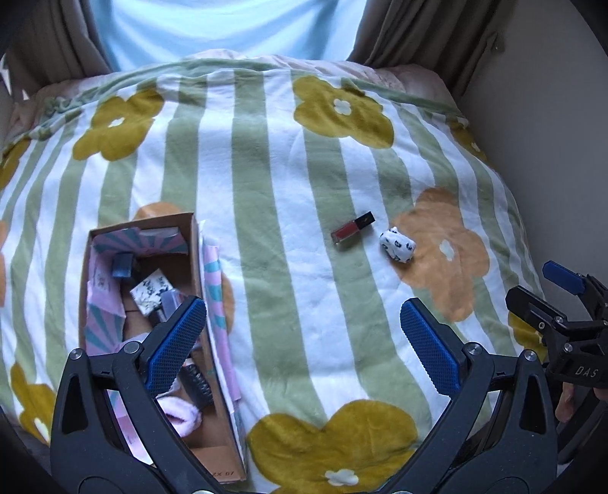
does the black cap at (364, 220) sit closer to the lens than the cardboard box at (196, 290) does Nope
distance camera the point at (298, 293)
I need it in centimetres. 34.5 cm
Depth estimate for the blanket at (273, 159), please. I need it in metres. 0.418 m
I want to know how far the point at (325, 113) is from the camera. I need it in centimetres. 49.1 cm
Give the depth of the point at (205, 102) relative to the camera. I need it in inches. 18.2 in
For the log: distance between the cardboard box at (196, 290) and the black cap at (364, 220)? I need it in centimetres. 29.7 cm
